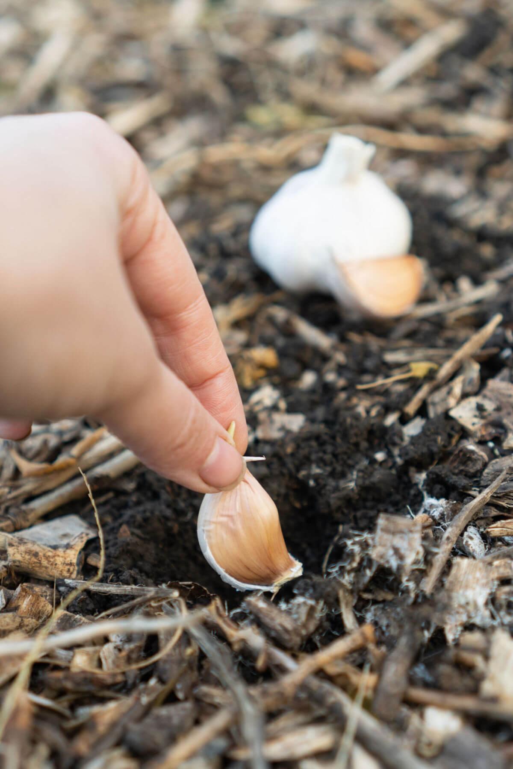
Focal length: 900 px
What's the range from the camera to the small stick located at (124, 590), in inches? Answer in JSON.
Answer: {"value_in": 9.0}
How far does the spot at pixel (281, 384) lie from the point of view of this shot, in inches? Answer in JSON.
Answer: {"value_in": 12.6}
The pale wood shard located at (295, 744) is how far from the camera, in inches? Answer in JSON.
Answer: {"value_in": 7.3}
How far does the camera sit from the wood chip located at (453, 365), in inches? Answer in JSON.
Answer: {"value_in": 11.7}
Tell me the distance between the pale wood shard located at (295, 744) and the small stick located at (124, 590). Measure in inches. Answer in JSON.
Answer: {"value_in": 2.5}
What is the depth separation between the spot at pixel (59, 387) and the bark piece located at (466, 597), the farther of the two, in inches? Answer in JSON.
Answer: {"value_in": 1.3}
